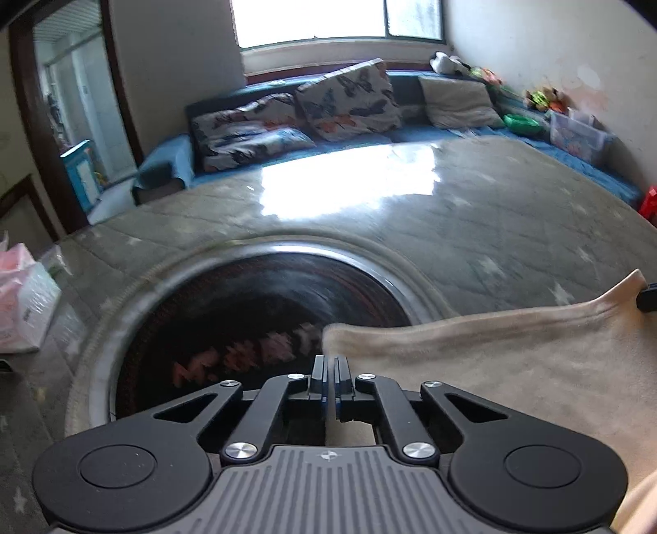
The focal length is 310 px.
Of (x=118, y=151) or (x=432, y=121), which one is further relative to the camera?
(x=118, y=151)

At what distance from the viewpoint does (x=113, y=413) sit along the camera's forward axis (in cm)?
16.4

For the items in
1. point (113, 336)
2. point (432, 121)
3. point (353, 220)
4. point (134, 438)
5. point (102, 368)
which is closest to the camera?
point (134, 438)

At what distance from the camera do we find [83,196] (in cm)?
211.1

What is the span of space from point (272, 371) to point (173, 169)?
1174 mm

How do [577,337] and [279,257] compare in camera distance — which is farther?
[279,257]

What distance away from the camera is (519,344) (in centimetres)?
17.7

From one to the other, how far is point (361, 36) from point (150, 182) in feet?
7.62

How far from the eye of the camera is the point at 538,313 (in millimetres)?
185

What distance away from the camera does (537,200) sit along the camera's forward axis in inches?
12.57

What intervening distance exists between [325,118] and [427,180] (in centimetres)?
153.1

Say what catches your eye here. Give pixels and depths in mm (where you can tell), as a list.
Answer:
- round dark inset (262, 319): 222 mm
- wide window (329, 19)
- blue sofa (410, 130): 1677 mm

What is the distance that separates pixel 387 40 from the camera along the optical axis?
2019mm

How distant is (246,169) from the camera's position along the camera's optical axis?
1.32m

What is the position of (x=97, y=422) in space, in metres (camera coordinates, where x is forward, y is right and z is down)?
(0.157, -0.169, 0.095)

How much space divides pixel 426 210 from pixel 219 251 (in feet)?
0.72

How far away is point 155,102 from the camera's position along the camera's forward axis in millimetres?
1399

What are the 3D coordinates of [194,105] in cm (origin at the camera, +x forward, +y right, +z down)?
(144.9, -81.3, -110.7)
